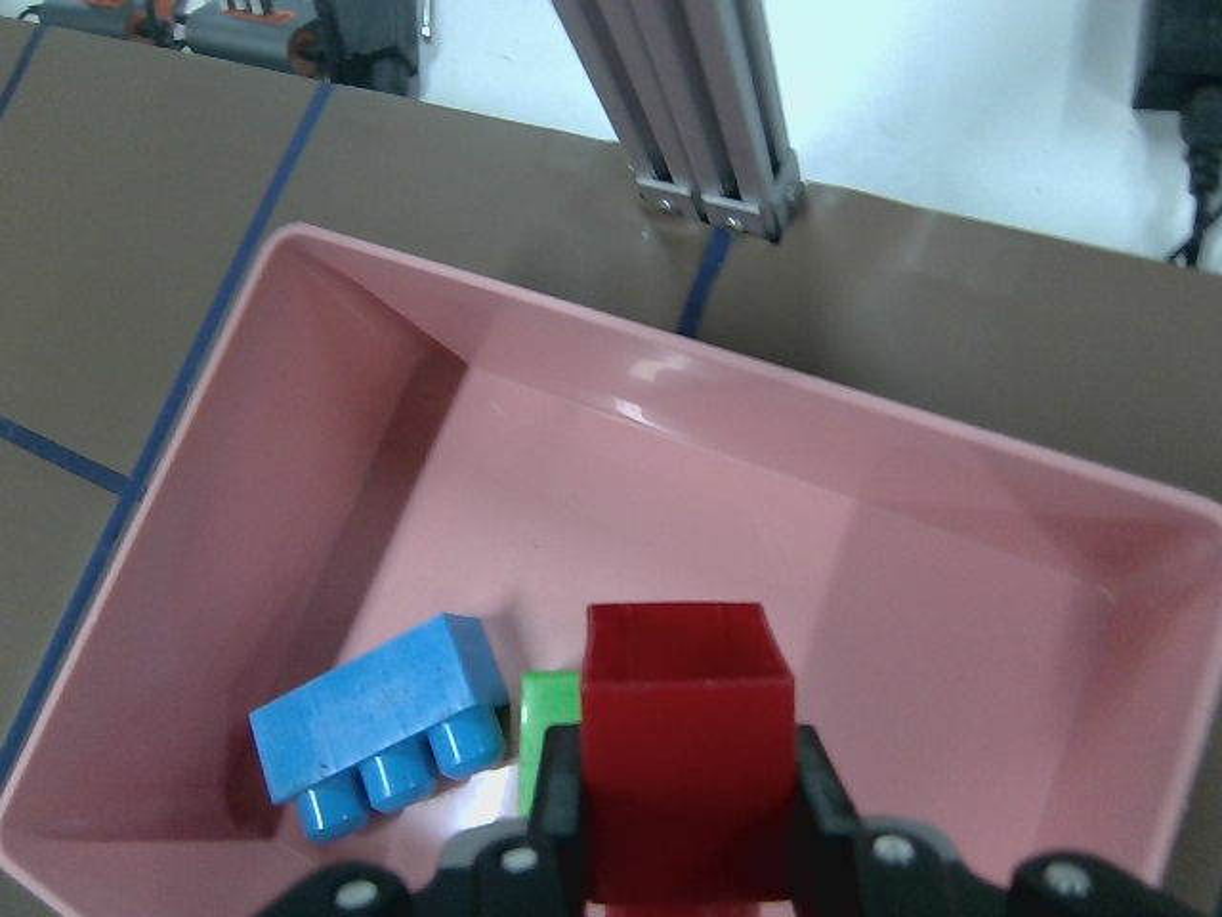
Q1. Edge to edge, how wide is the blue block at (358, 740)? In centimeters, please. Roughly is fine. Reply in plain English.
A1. The blue block at (358, 740) measures 6cm across.

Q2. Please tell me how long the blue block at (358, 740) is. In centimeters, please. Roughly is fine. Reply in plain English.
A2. End to end, the blue block at (358, 740) spans about 10cm.

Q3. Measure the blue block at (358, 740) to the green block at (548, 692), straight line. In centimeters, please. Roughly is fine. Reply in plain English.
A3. The distance of the blue block at (358, 740) from the green block at (548, 692) is about 8cm.

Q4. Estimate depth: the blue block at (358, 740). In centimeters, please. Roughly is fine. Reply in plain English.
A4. From the viewpoint of this photo, the blue block at (358, 740) is 34cm away.

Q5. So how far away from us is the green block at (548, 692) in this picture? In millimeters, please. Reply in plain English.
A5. From the viewpoint of this photo, the green block at (548, 692) is 319mm away.

